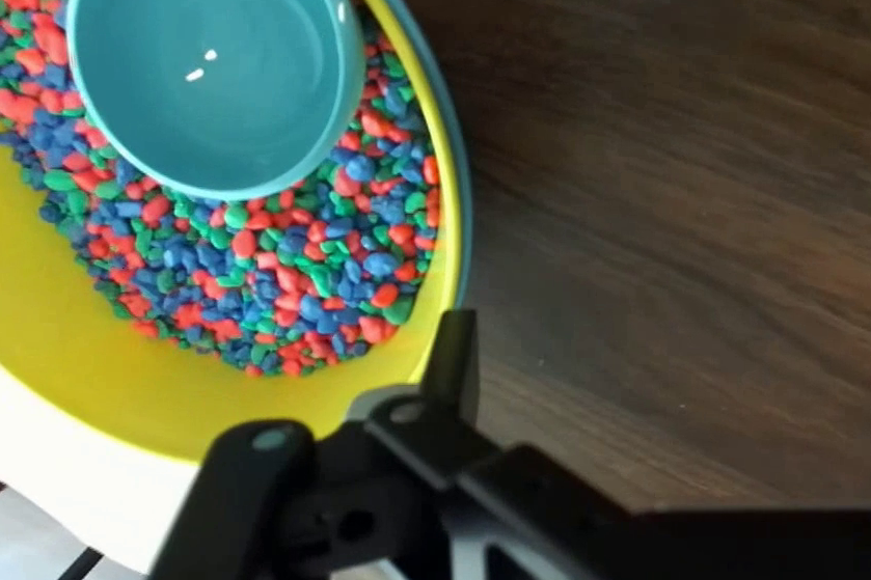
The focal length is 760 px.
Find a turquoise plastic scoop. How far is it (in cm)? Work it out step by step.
Position in the image: (212, 22)
Opposite edges: (67, 13), (359, 33)
Size in pixels = sqrt((359 - 67)^2 + (33 - 13)^2) = 293 px
Actual size ≈ 6.4 cm
Depth = focal length * actual size / size in pixels = 760 * 6.4 / 293 = 16.6 cm
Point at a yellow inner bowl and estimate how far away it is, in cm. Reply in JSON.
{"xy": [147, 390], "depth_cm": 24.0}
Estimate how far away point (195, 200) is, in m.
0.223
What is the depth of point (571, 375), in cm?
27.1
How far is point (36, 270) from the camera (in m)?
0.241
